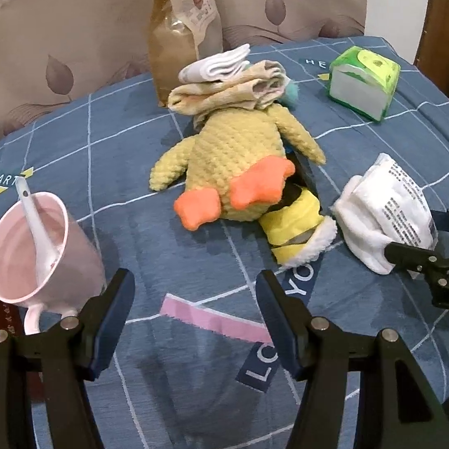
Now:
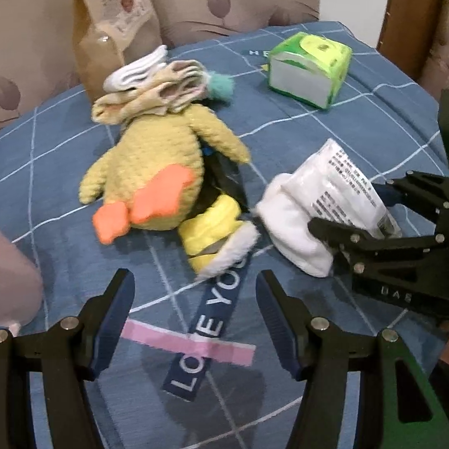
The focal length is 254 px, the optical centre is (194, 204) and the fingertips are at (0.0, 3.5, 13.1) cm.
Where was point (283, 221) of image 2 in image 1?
[357, 219]
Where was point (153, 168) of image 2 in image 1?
[251, 157]
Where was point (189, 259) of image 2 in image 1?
[272, 249]
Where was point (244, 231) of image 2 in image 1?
[328, 224]
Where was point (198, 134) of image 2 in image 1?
[282, 132]
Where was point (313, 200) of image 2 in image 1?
[382, 204]
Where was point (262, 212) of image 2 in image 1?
[340, 209]
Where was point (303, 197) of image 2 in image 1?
[372, 200]
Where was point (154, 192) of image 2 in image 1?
[256, 180]
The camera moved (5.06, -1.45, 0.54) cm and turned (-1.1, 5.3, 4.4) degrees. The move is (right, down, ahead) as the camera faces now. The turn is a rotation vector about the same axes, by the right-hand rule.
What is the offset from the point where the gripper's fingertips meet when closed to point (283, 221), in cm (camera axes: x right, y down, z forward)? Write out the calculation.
In image 1: (357, 219)
Lens distortion: too large to triangulate
Depth ≈ 18.8 cm
Right of the camera ≈ 6.9 cm
Down from the camera ≈ 1.3 cm
From the fingertips = (right, down, depth) - fingertips = (6.9, 1.3, 18.8) - (0.0, 3.5, 13.1) = (6.9, -2.2, 5.7) cm
If I closed now, would that point be between the fingertips? no
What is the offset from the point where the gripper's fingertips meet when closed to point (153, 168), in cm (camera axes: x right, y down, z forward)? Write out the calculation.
In image 1: (251, 157)
Lens distortion: small
Corrected for the turn = (251, 157) rotated by (1.1, -5.3, -4.4) degrees = (223, 149)
Parallax in x = 223 - 153 = 70 px
Pixels from centre = 223 - 194 = 29 px
Depth = (focal length × move right - pixels from centre × move ahead) / parallax = (254 × 5.06 - 29 × 0.54) / 70 = (1285.24 - 15.66) / 70 = 1269.58 / 70 = 18.1 cm
Right of the camera = (x - centre x) × depth / focal length = (153 - 194) × 18.1 / 254 = -2.9 cm
Down from the camera = (y - centre y) × depth / focal length = (168 - 204) × 18.1 / 254 = -2.6 cm
From the fingertips = (right, down, depth) - fingertips = (-2.9, -2.6, 18.1) - (0.0, 3.5, 13.1) = (-2.9, -6.1, 5.0) cm
If I closed now, would that point be between the fingertips? no
